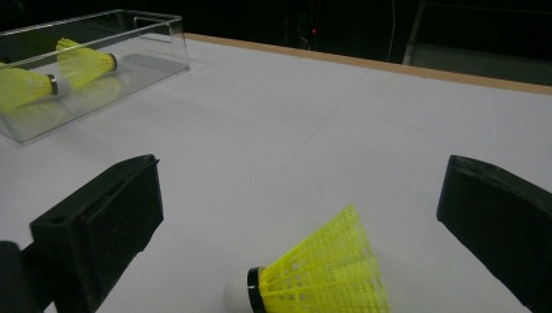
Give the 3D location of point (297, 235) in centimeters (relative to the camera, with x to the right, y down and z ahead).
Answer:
(1.5, 5.4, 19.4)

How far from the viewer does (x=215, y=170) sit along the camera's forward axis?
9.89 inches

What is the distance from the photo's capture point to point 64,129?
313 mm

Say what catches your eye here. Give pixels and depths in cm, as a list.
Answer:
- box [156, 44]: 38.6 cm

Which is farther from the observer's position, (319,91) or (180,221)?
(319,91)

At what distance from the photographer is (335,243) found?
128 mm

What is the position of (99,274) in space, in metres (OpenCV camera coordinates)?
(-0.038, 0.025, 0.060)

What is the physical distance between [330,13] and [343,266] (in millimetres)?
1680

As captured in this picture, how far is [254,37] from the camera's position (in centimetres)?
164.5

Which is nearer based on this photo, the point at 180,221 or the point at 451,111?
the point at 180,221

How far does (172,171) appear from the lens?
250 millimetres

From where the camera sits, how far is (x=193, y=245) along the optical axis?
0.19m

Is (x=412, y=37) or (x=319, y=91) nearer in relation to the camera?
(x=319, y=91)

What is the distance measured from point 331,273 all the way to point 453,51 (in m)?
1.59

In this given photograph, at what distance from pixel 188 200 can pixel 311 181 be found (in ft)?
0.33

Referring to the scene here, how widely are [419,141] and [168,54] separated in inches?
13.76

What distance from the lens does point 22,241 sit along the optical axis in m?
0.19

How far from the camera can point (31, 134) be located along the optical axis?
11.67 inches
